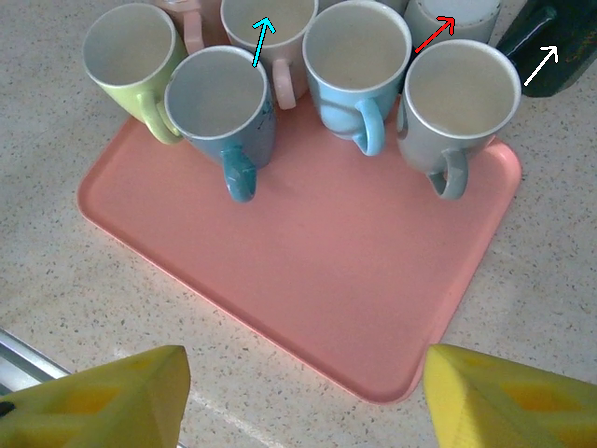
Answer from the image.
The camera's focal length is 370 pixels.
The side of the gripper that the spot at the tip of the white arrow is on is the right.
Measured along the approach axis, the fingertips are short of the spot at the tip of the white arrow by 276 mm.
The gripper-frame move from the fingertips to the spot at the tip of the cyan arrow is 32 mm left, 96 mm up and 298 mm forward.
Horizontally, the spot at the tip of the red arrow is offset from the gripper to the right.
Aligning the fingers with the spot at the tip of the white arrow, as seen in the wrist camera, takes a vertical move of 74 mm up.
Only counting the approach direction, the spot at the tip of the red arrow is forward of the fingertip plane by 253 mm.
